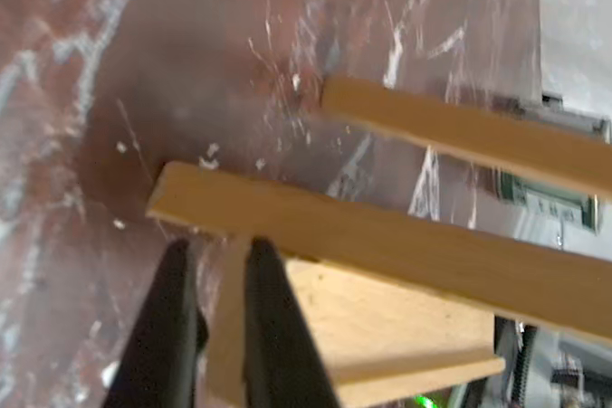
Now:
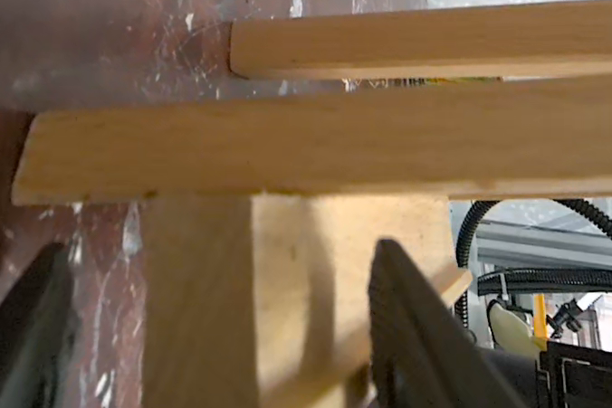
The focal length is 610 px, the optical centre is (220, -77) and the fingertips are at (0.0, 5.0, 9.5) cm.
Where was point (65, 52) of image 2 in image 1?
[209, 95]
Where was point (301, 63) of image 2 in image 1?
[363, 116]
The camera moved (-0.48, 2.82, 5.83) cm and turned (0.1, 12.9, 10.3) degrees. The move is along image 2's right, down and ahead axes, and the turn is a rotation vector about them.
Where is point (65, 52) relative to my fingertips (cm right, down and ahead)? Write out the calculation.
In image 1: (209, 95)
Lens distortion: small, but non-square pixels can throw off triangulation
Depth ≈ 11.8 cm
Right of the camera ≈ -3.0 cm
Down from the camera ≈ 2.3 cm
From the fingertips = (right, down, depth) - fingertips = (-3.0, 2.3, 11.8) - (0.0, 5.0, 9.5) = (-3.0, -2.7, 2.3) cm
Would closing now pinch that exact spot? no
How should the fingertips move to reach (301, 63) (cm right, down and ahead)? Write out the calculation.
In image 1: (363, 116)
Lens distortion: small, but non-square pixels can throw off triangulation
Depth ≈ 16.9 cm
Right of the camera ≈ 2.2 cm
Down from the camera ≈ 3.6 cm
From the fingertips = (right, down, depth) - fingertips = (2.2, 3.6, 16.9) - (0.0, 5.0, 9.5) = (2.2, -1.4, 7.4) cm
Would closing now pinch that exact spot? no
